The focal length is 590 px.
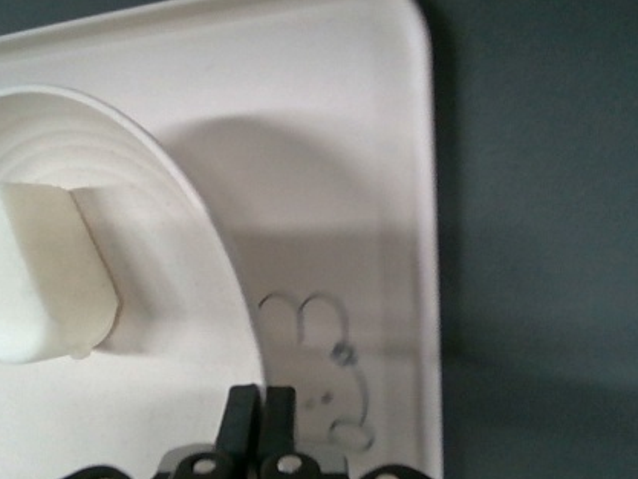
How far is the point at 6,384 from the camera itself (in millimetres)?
239

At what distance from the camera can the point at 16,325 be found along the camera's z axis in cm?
18.5

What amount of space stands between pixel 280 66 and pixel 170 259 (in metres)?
0.09

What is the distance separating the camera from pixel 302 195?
0.24 meters

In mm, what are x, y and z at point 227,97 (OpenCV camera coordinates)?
(-39, -60, 245)

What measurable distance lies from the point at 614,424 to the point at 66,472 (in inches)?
8.12

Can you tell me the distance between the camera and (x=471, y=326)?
0.22 metres

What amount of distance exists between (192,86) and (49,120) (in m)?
0.07

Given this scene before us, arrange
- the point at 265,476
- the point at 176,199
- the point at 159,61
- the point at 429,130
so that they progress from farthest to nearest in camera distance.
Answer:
the point at 159,61
the point at 429,130
the point at 176,199
the point at 265,476

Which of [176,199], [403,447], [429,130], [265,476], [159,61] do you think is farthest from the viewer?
[159,61]

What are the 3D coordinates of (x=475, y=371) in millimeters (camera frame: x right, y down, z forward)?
(57, 49, 223)

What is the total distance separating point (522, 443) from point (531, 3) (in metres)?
0.15

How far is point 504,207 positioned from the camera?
8.33 inches

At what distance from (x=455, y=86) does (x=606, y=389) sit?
11.7 cm

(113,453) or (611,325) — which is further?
(113,453)

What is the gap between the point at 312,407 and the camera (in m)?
0.25

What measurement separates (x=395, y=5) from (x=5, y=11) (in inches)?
8.18

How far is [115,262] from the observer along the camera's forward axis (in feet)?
0.69

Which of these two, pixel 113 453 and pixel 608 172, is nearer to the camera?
pixel 608 172

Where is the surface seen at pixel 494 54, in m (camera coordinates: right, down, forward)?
(0.061, -0.064, 0.206)

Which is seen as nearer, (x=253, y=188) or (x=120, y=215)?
(x=120, y=215)

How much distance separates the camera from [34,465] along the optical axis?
23.8 cm

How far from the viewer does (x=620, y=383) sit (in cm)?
20.5
